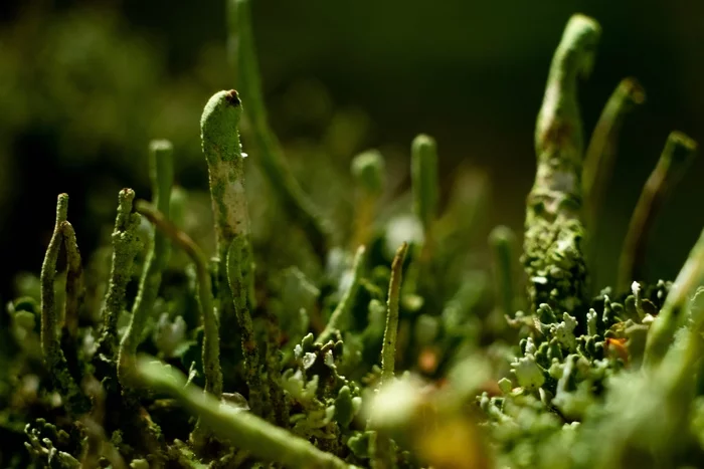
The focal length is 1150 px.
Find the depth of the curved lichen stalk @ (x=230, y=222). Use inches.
2.9 inches
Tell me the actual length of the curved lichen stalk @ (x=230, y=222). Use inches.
0.8 inches
